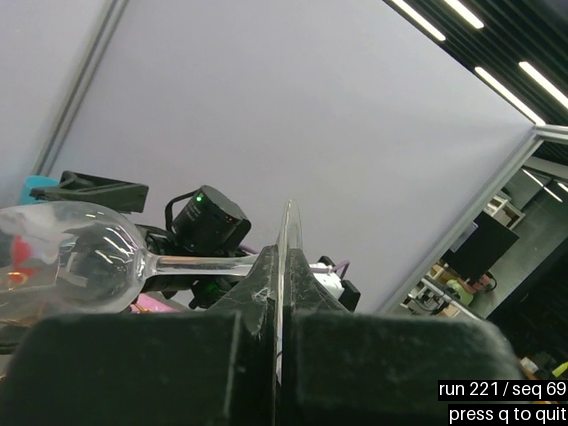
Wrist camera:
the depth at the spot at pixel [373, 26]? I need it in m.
0.814m
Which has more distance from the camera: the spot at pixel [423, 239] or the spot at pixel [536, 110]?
the spot at pixel [536, 110]
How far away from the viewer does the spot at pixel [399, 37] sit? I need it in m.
0.824m
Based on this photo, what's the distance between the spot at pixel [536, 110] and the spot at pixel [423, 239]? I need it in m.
3.775m
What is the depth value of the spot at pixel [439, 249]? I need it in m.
1.012m
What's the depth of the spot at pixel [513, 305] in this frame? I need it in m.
4.584m
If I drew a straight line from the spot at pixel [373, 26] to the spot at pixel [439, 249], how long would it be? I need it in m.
0.631m
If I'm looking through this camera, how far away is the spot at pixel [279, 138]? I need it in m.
0.892m
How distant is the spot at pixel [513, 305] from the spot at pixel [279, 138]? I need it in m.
4.997m
